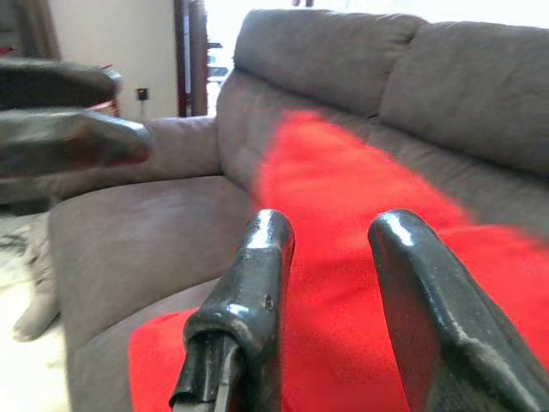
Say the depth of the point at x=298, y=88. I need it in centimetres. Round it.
about 85 cm
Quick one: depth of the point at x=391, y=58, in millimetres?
about 674 mm
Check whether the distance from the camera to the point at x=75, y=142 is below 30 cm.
yes
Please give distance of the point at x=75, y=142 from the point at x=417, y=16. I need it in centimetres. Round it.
about 73 cm
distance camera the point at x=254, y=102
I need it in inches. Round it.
about 37 in
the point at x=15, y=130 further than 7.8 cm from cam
yes
